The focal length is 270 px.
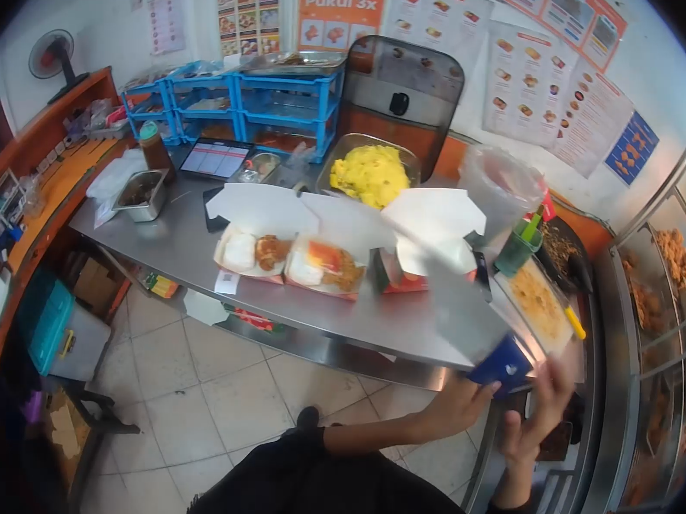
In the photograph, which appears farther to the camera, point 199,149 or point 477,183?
point 199,149

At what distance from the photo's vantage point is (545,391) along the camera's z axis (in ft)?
0.52

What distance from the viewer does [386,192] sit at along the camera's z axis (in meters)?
0.73

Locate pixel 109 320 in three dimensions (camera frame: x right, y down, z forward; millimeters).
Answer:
(-1539, 400, 1210)

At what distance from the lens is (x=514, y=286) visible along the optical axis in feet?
2.27

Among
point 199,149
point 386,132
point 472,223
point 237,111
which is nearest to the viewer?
point 472,223

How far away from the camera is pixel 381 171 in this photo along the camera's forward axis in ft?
2.45

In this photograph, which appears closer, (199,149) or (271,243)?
(271,243)

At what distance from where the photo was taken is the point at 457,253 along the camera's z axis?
0.63 m

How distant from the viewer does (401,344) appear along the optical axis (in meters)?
0.59

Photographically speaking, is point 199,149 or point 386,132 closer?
point 199,149

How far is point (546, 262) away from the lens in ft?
2.46

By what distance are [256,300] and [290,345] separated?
71.7 centimetres

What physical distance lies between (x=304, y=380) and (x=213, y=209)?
1.02 metres

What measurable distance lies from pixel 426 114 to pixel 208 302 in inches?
52.55

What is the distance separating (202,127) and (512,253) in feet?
4.16

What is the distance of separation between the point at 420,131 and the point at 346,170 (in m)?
0.35

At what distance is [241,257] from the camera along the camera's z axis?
0.62 m

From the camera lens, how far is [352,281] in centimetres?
61.5

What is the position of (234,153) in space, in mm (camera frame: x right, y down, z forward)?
(-369, -361, 817)

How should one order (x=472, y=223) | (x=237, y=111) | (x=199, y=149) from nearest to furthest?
(x=472, y=223), (x=237, y=111), (x=199, y=149)

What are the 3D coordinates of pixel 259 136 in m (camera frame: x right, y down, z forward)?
(-0.323, -0.477, 0.934)

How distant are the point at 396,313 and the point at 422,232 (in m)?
0.20
